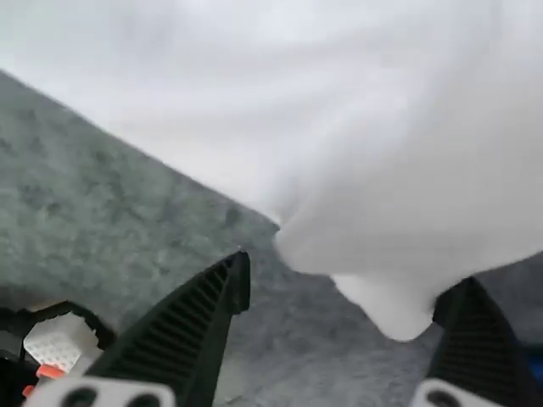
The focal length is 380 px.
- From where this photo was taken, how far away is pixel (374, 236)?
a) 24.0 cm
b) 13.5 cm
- b)
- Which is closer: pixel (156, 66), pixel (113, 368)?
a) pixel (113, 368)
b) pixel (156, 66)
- a)
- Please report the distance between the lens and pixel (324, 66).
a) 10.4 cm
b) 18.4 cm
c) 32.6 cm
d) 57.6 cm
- a)
